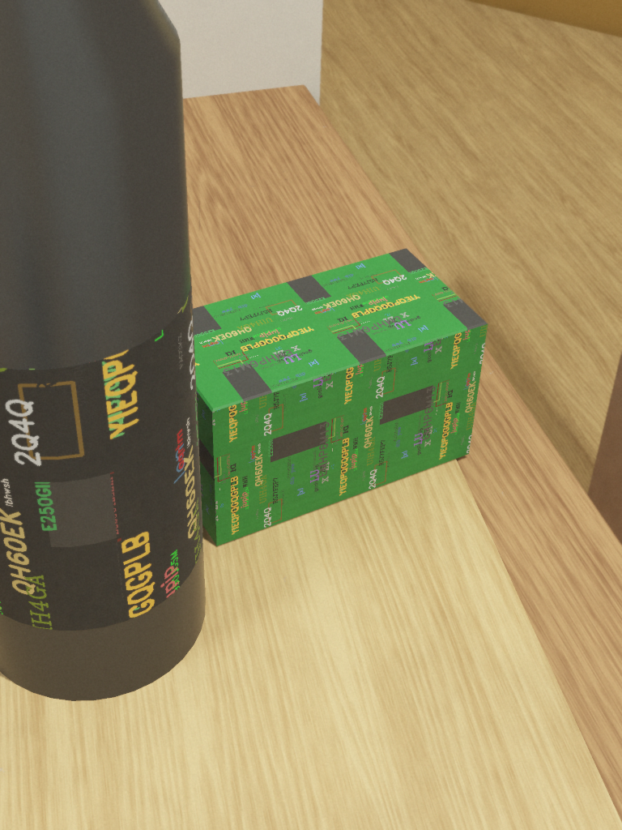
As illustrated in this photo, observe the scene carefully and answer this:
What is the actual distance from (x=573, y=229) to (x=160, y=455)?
178.6 cm

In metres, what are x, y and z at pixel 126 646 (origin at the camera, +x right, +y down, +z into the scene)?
(-0.066, 0.082, 0.438)

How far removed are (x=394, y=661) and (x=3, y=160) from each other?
25.1cm

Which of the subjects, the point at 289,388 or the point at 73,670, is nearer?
the point at 73,670

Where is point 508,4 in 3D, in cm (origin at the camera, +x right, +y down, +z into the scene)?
(44.7, -92.9, 278.4)

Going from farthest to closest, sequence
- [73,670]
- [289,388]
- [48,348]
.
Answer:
[289,388] > [73,670] > [48,348]

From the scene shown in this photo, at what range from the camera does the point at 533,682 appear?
464mm

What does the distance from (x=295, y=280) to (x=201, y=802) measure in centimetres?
22.2

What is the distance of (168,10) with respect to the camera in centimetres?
78.8

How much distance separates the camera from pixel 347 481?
1.734 ft

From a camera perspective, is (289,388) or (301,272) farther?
(301,272)

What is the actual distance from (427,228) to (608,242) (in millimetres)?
303

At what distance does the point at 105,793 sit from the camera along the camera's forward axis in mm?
423

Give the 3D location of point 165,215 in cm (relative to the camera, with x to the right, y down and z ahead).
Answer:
(-4.1, -5.6, 34.8)

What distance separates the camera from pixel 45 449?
371 mm

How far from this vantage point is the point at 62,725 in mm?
444

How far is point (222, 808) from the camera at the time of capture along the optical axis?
0.420 metres

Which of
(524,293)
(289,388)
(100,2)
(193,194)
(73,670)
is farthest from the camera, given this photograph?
(524,293)

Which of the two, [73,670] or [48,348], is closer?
[48,348]

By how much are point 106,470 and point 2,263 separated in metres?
0.082

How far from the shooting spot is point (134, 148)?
1.062 feet

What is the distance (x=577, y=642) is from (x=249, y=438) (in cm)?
15.1

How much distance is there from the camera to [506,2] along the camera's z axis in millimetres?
2784
